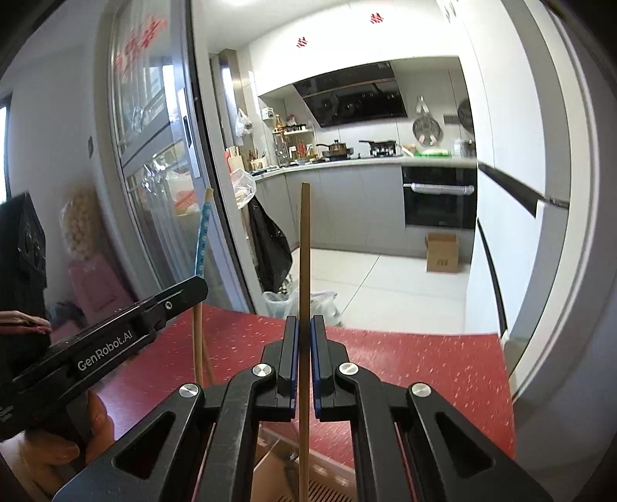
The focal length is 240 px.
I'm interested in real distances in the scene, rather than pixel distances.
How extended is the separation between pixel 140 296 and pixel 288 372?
4.548ft

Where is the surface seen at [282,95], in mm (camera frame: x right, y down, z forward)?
(-203, -1734, 2009)

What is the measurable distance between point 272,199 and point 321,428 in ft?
6.360

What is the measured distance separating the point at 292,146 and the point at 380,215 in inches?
45.80

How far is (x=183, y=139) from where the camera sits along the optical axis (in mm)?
440

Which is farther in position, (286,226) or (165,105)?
(286,226)

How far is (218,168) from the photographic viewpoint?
468mm

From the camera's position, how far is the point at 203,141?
16.59 inches

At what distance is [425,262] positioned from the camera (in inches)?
64.50

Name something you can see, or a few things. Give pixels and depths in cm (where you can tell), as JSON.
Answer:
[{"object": "plain thin wooden chopstick", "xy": [304, 251]}, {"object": "black oven", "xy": [437, 197], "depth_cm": 141.0}, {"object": "cardboard box", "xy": [442, 253], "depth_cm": 140.8}, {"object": "holder", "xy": [328, 490]}]

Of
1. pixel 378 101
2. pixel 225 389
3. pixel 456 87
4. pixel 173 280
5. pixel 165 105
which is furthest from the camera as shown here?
pixel 378 101

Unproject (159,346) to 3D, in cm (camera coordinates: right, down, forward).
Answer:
(-34.3, 19.9, 47.1)

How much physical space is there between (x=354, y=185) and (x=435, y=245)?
2.479ft

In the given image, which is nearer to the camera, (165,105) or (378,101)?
(165,105)

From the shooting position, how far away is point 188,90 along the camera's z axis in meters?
0.358

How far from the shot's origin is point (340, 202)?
1.871 meters

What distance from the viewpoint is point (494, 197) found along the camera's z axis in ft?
1.846

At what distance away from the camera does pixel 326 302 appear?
112.7 cm
